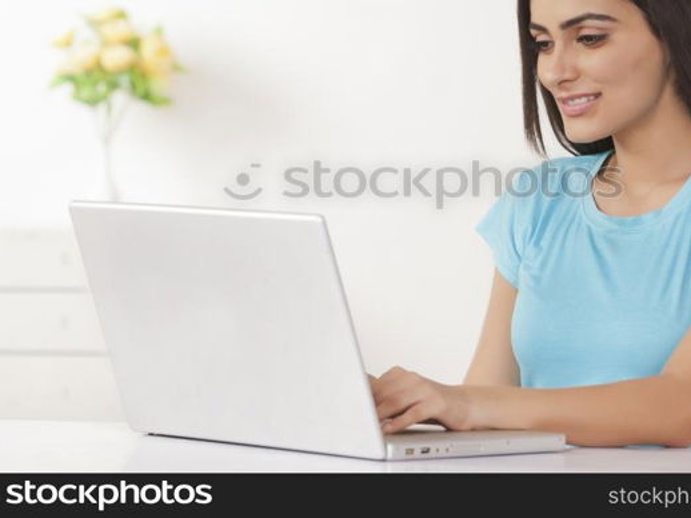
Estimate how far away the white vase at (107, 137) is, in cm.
613.8
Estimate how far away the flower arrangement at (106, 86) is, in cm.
591.4
